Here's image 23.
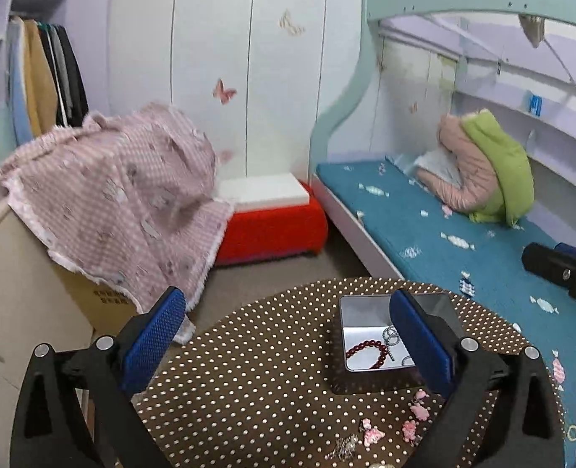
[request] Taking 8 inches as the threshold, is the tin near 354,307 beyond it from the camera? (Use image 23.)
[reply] Yep
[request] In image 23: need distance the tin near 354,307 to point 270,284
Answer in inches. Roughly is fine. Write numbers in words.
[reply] Forty-one inches
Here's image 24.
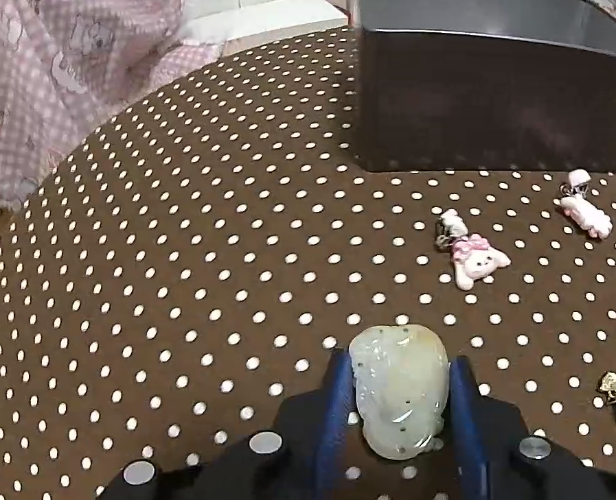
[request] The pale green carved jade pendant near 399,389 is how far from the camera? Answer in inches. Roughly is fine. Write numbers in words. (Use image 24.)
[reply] Four inches
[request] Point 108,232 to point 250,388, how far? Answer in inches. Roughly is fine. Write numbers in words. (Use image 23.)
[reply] Twenty-four inches
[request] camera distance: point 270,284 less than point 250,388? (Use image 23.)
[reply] Nope
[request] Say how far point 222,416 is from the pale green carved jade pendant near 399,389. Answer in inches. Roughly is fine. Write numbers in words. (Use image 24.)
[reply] Two inches
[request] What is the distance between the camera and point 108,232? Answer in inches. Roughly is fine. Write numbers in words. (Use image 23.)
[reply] Twenty-four inches
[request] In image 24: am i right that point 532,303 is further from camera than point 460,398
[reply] Yep
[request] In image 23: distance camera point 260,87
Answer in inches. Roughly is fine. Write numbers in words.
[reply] Forty-seven inches
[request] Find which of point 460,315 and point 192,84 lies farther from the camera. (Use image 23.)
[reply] Point 192,84
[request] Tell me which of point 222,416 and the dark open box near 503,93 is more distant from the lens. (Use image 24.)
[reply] The dark open box near 503,93
